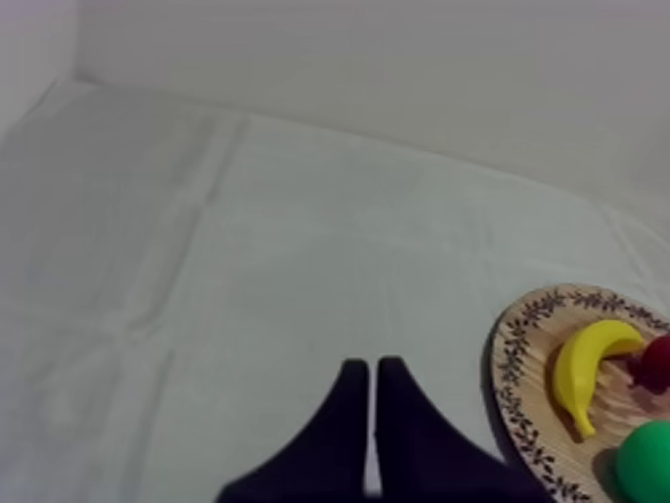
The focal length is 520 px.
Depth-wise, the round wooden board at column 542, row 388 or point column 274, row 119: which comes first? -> round wooden board at column 542, row 388
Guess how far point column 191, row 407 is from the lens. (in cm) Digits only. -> 30.4
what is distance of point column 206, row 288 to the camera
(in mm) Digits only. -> 393
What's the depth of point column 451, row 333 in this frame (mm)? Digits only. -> 418
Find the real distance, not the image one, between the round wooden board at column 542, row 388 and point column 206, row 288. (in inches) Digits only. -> 10.8
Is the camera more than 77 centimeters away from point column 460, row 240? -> No
